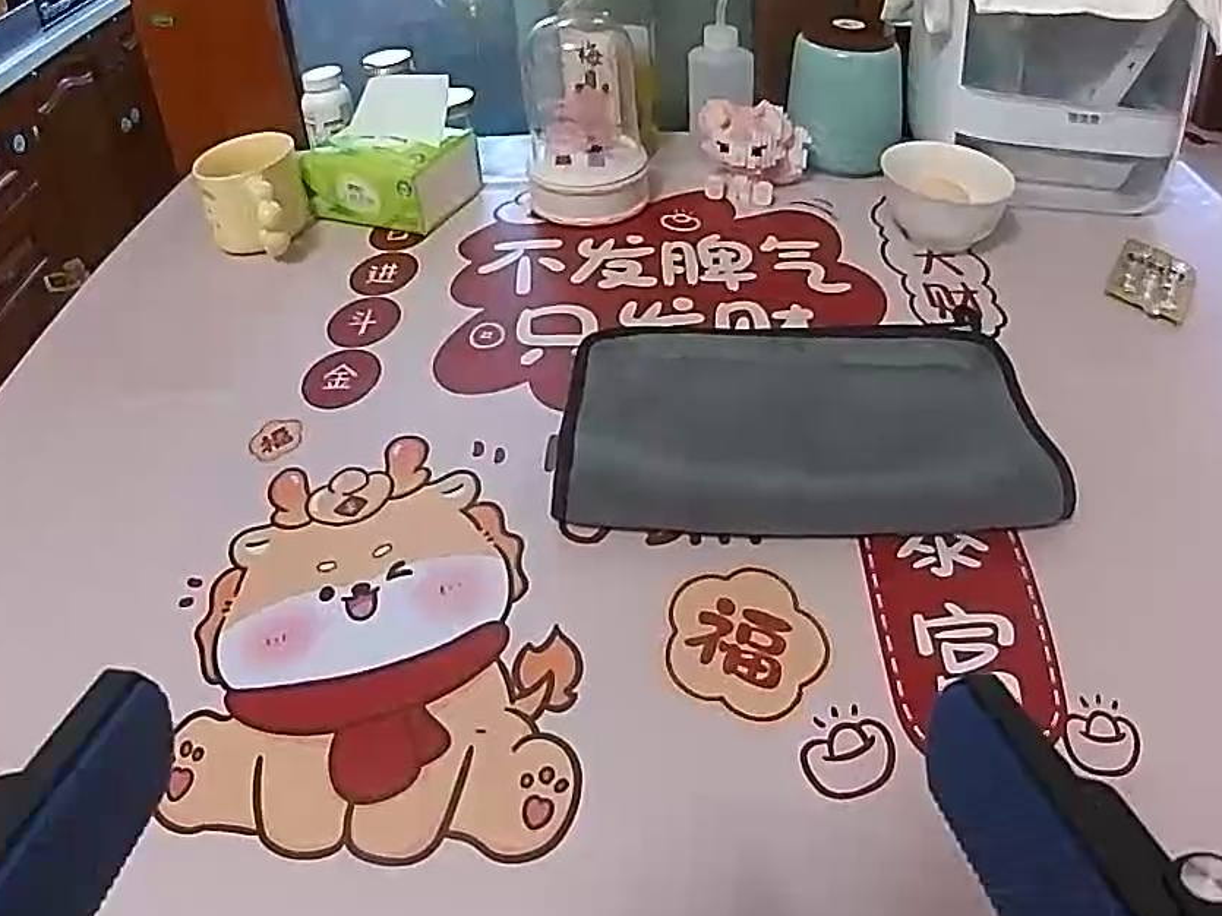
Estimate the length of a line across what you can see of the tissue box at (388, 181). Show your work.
Actual size ≈ 7.8 cm
Edge pixels: (388, 140), (390, 229)
Size in the image = √((390 - 388)² + (229 - 140)²) = 89 px
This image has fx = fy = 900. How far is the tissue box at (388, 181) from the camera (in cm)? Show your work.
Distance from the camera = focal length × actual size / size in the image = 900 × 7.8 / 89 = 78.9 cm
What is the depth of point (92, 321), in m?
0.719
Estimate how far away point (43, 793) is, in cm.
7.9
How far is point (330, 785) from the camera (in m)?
0.389
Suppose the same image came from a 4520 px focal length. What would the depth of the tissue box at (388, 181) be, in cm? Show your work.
Distance from the camera = focal length × actual size / size in the image = 4520 × 7.8 / 89 = 396.1 cm
